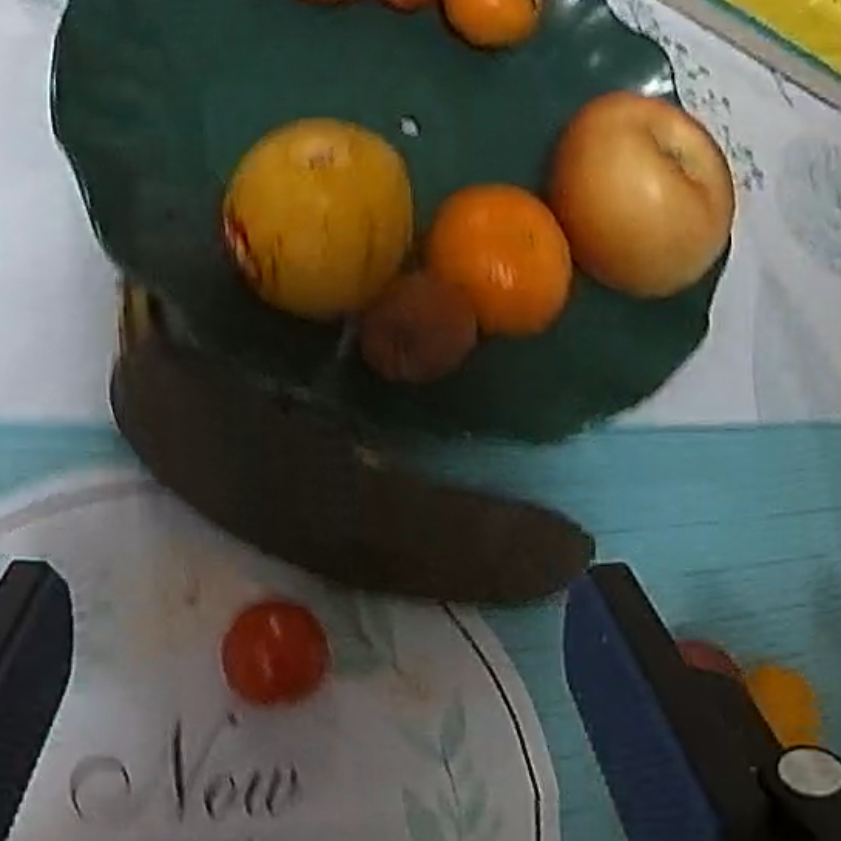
To drag a selection box from the center of the dark banana seen at (312, 485) to the center of the loose tomato seen at (273, 650) in top-origin pixel coordinates, would the y displacement be positive or negative?
Answer:
Positive.
Would cropping away the left half of this picture keep the part of the green plate seen at (158, 68) in view?
Answer:
No.
